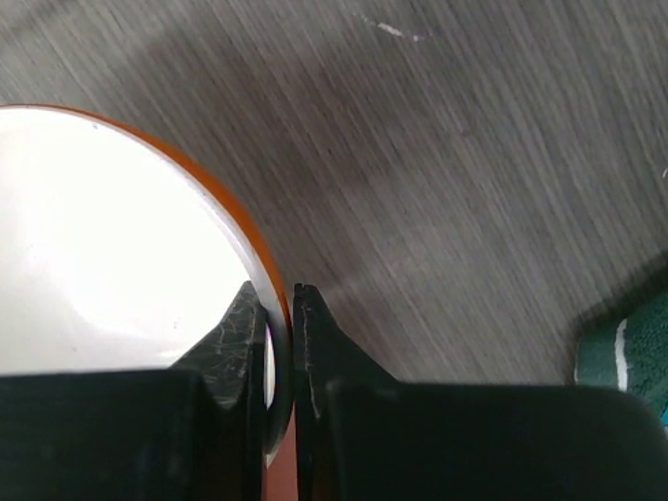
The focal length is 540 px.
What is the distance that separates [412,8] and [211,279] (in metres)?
0.12

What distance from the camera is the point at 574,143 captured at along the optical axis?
0.20 m

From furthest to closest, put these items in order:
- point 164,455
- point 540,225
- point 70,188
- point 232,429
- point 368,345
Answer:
1. point 368,345
2. point 540,225
3. point 70,188
4. point 232,429
5. point 164,455

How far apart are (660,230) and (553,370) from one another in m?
0.07

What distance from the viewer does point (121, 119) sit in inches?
8.13

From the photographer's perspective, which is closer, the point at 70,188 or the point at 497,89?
the point at 70,188

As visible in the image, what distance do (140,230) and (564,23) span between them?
15.6cm

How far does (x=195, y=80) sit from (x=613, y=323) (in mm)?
187

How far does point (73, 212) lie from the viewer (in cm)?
15.1

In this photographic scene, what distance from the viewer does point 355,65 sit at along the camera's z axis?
193mm

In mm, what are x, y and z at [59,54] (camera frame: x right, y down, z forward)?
(-107, -77, 198)

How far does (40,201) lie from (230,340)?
84 mm

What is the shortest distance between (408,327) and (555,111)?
4.03 inches

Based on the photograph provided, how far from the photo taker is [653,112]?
0.19 meters

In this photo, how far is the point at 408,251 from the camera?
21.9 centimetres

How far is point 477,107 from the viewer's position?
19.6 cm

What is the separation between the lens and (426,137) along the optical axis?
0.20 m

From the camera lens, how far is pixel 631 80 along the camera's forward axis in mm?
189

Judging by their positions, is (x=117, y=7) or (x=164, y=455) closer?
(x=164, y=455)

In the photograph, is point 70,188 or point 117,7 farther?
point 117,7

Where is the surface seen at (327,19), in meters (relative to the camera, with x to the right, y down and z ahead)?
(-0.002, -0.082, 0.187)

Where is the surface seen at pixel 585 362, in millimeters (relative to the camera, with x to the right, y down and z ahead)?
(96, 43, 214)

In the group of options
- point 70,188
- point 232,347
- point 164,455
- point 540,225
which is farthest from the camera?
point 540,225
